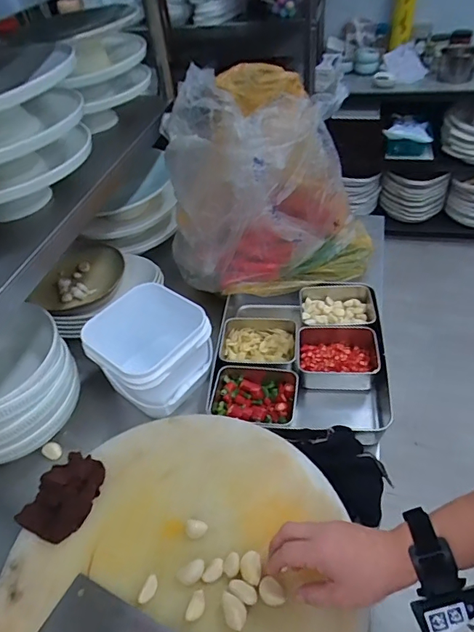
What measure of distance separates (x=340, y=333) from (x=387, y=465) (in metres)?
0.93

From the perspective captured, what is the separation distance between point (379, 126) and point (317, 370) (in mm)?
1771

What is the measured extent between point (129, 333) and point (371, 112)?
1.84 meters

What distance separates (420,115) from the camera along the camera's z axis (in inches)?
83.71

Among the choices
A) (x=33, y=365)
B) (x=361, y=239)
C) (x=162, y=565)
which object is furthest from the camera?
(x=361, y=239)

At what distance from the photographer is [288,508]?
0.56 metres

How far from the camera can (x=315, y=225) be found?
0.91 meters

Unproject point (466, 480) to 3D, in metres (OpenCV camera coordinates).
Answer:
(0.767, 0.551, 1.499)

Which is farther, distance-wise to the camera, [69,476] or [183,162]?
[183,162]

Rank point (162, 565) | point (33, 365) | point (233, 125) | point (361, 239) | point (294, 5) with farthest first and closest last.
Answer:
point (294, 5)
point (361, 239)
point (33, 365)
point (233, 125)
point (162, 565)

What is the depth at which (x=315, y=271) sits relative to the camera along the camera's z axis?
0.94 meters

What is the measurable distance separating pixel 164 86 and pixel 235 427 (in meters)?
0.81

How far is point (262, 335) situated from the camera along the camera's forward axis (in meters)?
0.86

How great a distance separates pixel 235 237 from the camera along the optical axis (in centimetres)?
83.2

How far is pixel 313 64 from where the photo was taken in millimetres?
1948

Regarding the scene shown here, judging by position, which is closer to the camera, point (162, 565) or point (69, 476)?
point (162, 565)

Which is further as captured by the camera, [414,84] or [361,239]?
[414,84]

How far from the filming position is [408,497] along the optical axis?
1.48 meters

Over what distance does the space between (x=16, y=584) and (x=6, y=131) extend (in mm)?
615

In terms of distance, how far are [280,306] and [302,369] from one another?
0.19 m

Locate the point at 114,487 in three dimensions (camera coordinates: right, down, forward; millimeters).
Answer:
(-164, 230, 601)

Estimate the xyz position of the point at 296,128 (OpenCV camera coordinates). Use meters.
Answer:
(0.103, -0.326, 0.780)

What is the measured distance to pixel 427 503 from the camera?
1.48 meters
